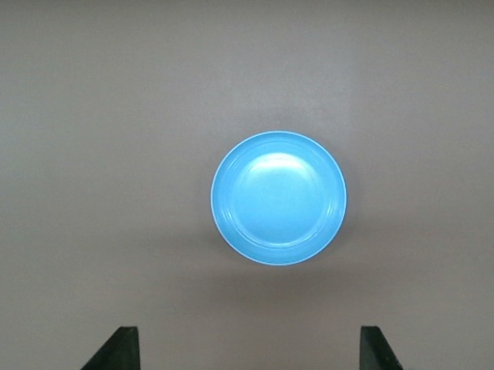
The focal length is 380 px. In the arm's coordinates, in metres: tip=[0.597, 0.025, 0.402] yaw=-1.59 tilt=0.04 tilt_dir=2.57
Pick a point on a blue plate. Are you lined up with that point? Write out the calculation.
Blue plate: at (279, 198)
Spot straight below the gripper: (273, 201)
Error right in the picture ≈ 0.010 m
Error up in the picture ≈ 0.005 m
Picture right, in the arm's axes = (cos(yaw), sin(yaw)) = (cos(-1.59), sin(-1.59)) = (-0.019, -1.000)
Picture up, in the arm's axes = (-sin(yaw), cos(yaw)) = (1.000, -0.019)
Move = error right · picture right + error up · picture up = 0.010 · (-0.019, -1.000) + 0.005 · (1.000, -0.019) = (0.005, -0.010) m
Goal = tip + move = (0.597, 0.025) + (0.005, -0.010) = (0.602, 0.015) m
Length of the move = √(0.005² + (-0.010)²) = 0.011 m
Lined up (within 0.02 m)? 0.011 < 0.02, so yes
